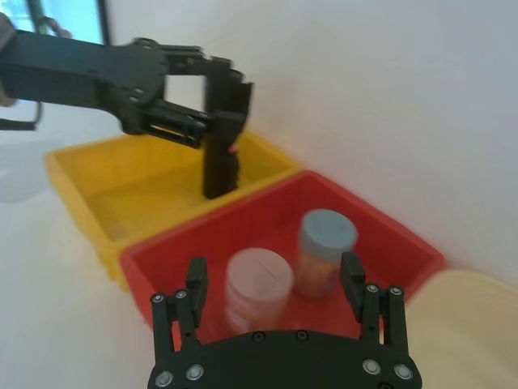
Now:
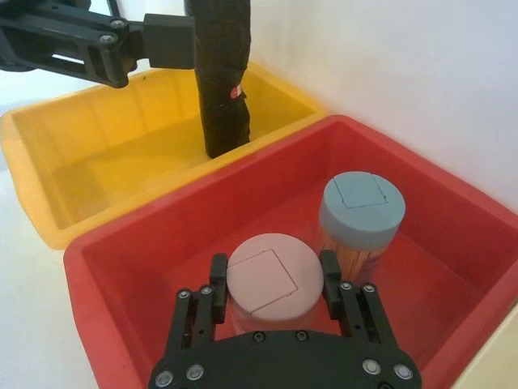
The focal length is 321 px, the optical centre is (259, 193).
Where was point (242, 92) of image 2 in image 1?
[236, 149]
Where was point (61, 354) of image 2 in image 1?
[95, 346]
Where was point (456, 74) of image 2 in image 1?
[386, 149]
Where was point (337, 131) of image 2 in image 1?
[307, 182]
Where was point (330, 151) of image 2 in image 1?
[302, 196]
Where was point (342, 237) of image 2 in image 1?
[316, 252]
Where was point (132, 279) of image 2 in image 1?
[155, 287]
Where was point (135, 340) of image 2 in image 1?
hidden
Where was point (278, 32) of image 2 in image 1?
[263, 107]
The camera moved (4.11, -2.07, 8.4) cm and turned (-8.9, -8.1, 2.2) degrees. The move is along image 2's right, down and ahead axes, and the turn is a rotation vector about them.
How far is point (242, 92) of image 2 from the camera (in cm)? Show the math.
Match in image 1: (236, 149)
Lens distortion: small
Corrected for the turn = (236, 149) rotated by (8.9, 8.1, -2.2) degrees = (279, 97)
Disparity in x = 279 - 242 = 37 px
Pixels from centre = 279 - 259 = 20 px
Depth = (focal length * move right - pixels from centre * move ahead) / disparity = (321 * 4.11 - 20 * 8.4) / 37 = (1319.31 - 168) / 37 = 1151.31 / 37 = 31.1 cm
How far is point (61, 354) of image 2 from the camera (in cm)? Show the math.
Match in image 1: (95, 346)
Lens distortion: small
Corrected for the turn = (95, 346) rotated by (8.9, 8.1, -2.2) degrees = (160, 287)
Disparity in x = 160 - 61 = 99 px
Pixels from centre = 160 - 259 = -99 px
Depth = (focal length * move right - pixels from centre * move ahead) / disparity = (321 * 4.11 - (-99) * 8.4) / 99 = (1319.31 - (-831.6)) / 99 = 2150.91 / 99 = 21.7 cm
